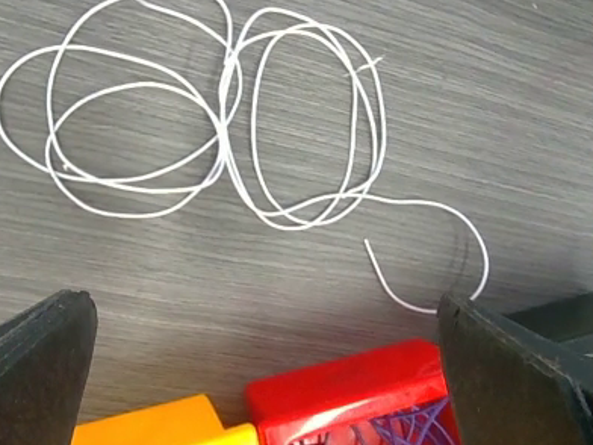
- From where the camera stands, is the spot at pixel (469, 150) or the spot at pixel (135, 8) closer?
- The spot at pixel (135, 8)
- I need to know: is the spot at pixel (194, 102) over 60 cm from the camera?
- No
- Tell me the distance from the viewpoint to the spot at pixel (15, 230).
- 26.7 cm
